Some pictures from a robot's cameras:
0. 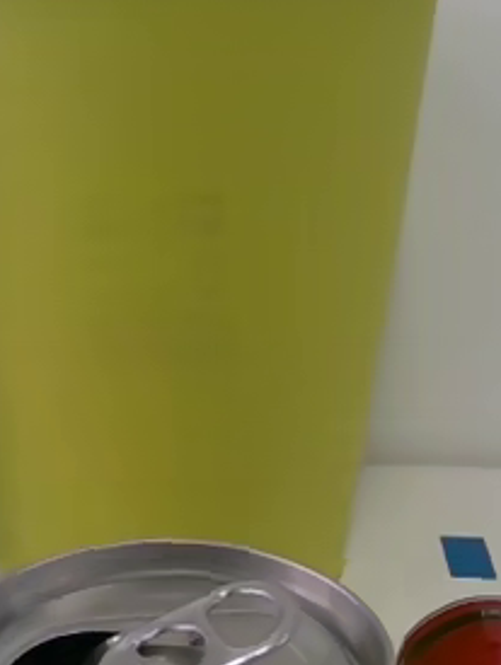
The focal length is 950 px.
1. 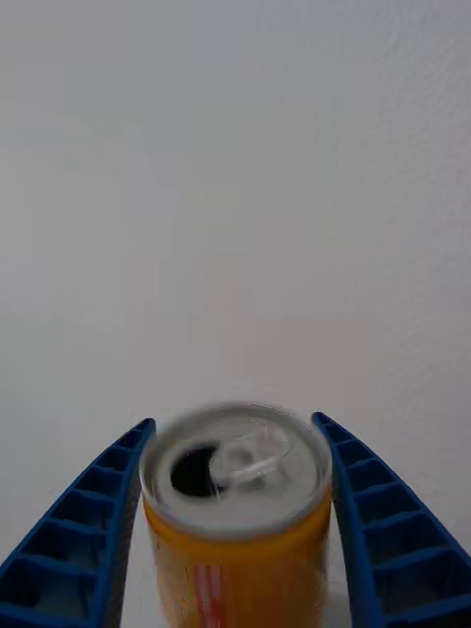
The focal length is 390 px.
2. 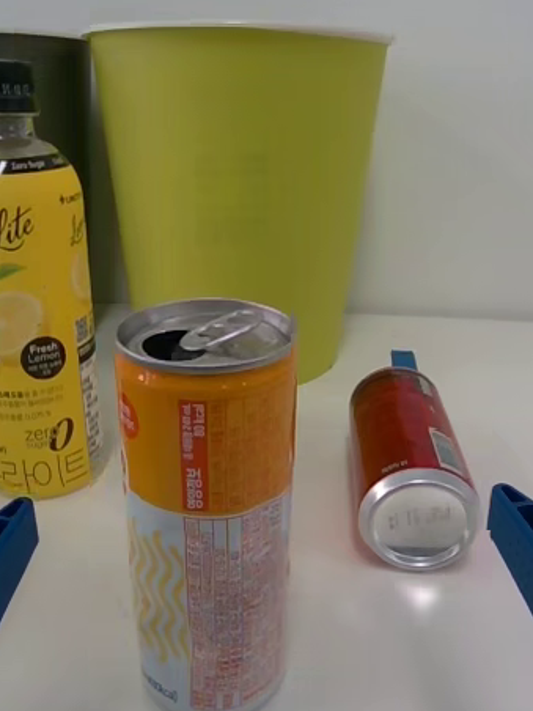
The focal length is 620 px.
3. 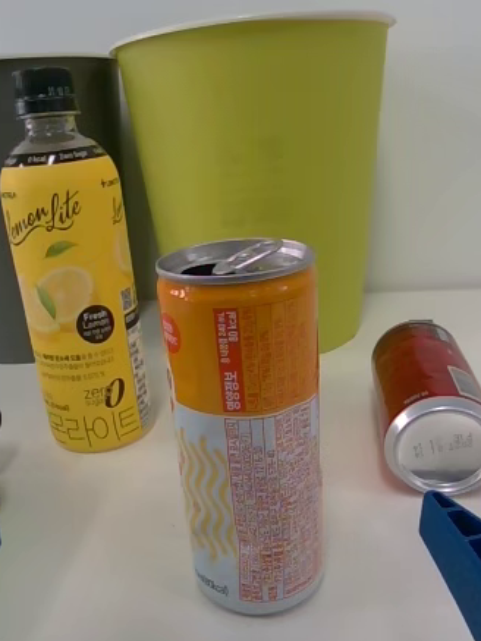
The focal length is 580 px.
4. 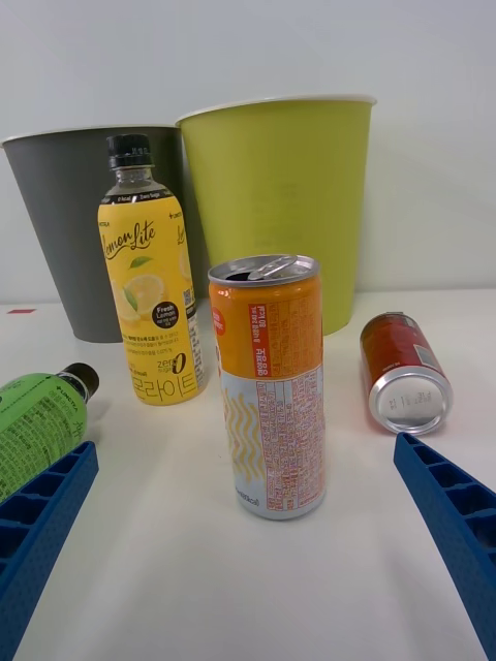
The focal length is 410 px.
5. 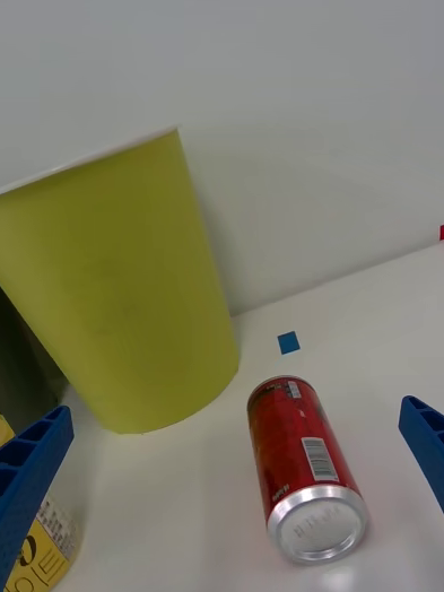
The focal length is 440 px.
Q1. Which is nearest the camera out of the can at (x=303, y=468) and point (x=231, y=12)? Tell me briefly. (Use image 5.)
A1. The can at (x=303, y=468), it seems.

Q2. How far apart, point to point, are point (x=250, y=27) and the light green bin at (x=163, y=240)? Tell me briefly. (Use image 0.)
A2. Estimated: 6.5 centimeters.

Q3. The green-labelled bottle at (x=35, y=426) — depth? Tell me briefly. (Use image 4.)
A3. 23.6 centimeters.

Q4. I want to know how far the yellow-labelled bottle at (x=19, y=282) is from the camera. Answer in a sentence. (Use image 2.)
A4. I'd say 26.8 centimeters.

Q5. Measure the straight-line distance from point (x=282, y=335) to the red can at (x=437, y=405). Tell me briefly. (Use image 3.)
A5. roughly 11.7 centimeters

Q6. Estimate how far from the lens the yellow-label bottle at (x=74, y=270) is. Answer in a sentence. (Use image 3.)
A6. It's roughly 29.3 centimeters from the lens.

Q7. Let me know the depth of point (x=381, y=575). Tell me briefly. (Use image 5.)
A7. Looks like 22.0 centimeters.

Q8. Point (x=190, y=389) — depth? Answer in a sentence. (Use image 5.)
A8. It's roughly 38.7 centimeters from the lens.

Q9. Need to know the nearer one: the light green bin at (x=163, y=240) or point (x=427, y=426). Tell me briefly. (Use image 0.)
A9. the light green bin at (x=163, y=240)

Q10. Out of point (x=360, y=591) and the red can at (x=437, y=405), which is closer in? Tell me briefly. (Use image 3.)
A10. Should be point (x=360, y=591).

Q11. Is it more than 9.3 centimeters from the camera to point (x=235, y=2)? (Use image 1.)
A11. Yes

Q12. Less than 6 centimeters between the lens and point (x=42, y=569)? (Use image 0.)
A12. No

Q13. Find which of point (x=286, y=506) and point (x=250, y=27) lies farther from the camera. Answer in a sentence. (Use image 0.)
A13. My answer is point (x=286, y=506).

